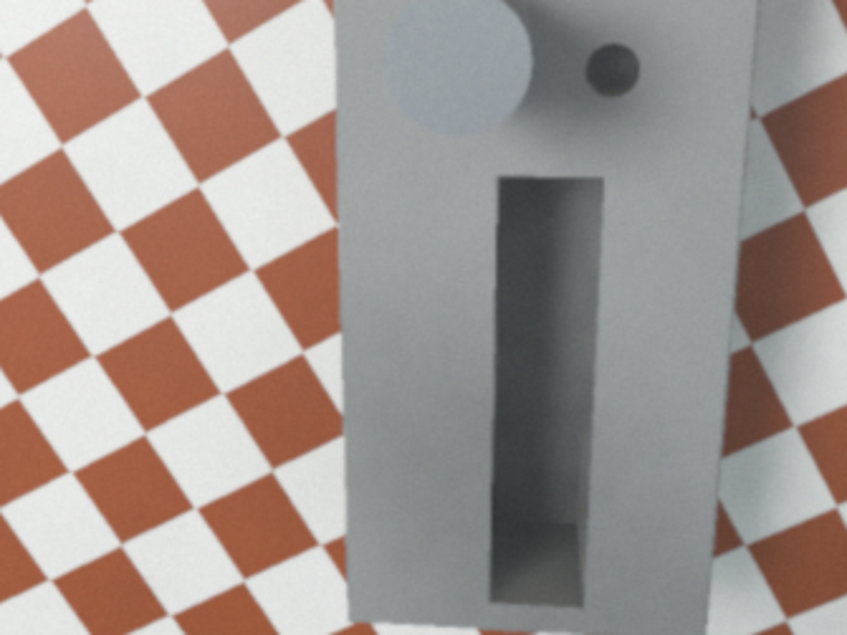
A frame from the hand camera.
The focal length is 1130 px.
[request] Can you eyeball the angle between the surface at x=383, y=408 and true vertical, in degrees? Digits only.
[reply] 90
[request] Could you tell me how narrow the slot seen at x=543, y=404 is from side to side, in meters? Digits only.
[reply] 0.015
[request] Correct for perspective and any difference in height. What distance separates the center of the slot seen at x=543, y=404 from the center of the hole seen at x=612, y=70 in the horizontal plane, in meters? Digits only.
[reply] 0.050
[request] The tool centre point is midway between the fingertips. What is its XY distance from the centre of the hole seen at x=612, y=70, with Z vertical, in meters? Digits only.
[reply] 0.026
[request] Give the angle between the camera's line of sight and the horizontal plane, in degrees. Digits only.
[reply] 69
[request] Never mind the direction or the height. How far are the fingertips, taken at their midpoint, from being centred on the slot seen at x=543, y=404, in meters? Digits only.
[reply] 0.027
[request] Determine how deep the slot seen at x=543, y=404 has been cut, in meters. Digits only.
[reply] 0.026
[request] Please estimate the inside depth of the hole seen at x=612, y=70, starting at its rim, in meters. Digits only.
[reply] 0.007
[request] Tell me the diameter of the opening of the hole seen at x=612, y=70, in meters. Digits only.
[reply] 0.007
